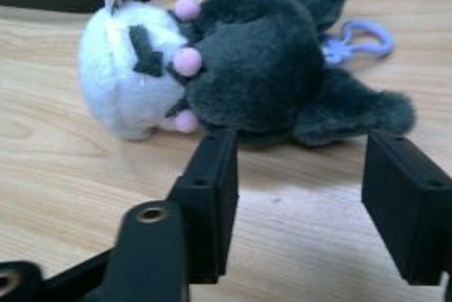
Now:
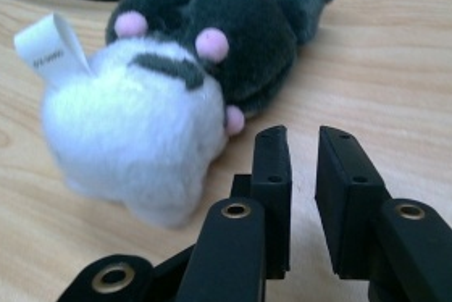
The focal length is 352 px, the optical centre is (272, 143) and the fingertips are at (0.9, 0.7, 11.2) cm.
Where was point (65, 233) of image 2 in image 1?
[87, 194]
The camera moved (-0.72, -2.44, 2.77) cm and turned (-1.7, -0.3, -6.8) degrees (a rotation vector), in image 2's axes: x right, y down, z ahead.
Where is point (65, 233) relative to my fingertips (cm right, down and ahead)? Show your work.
Match in image 1: (87, 194)
Lens distortion: small
With the camera's turn undone = (87, 194) rotated by (1.7, 0.3, 6.8) degrees = (86, 161)
Parallax in y = 161 - 233 = -72 px
Pixels from centre = 161 - 143 = 18 px
Depth = (focal length * move down - pixels from centre * move ahead) / parallax = (352 * (-2.44) - 18 * 2.77) / (-72) = (-858.88 - 49.86) / (-72) = -908.74 / (-72) = 12.6 cm
Right of the camera = (x - centre x) * depth / focal length = (65 - 272) * 12.6 / 352 = -7.4 cm
Down from the camera = (y - centre y) * depth / focal length = (233 - 143) * 12.6 / 352 = 3.2 cm
From the fingertips = (right, down, depth) - fingertips = (-7.4, 3.2, 12.6) - (0.9, 0.7, 11.2) = (-8.3, 2.5, 1.4) cm
Between the fingers? no
